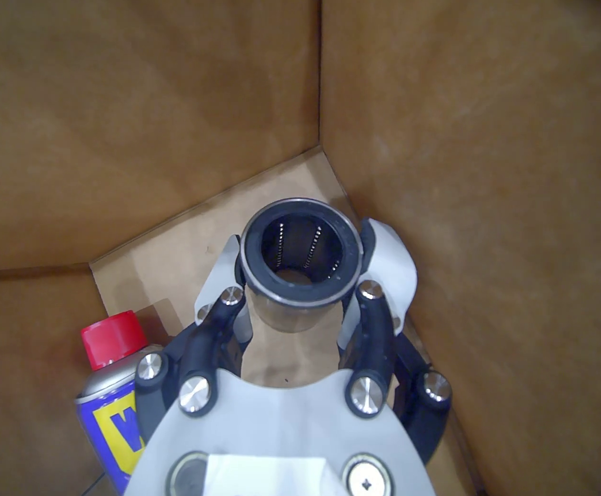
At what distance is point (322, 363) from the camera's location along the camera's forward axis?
16.8 cm

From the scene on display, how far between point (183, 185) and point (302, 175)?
81 mm

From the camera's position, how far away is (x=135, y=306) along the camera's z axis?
0.174 m

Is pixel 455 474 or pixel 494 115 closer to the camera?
pixel 494 115

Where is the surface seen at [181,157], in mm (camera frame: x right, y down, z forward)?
(-64, -47, 114)

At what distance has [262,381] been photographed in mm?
170

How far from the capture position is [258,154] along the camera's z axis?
0.471 ft

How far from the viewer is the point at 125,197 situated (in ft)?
0.398

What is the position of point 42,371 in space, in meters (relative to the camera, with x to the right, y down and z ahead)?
(-0.157, 0.076, 0.120)

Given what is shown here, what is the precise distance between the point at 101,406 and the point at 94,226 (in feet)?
0.340

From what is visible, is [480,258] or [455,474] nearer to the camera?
[480,258]

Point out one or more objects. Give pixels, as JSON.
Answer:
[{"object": "linear bearing", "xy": [302, 253]}]

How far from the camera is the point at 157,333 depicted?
0.173m

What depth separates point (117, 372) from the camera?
0.396 ft

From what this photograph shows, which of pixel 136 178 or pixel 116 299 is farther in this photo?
pixel 116 299

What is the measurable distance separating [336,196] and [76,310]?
20.8cm

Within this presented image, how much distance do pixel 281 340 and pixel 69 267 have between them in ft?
0.566

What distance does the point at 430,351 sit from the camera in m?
0.147
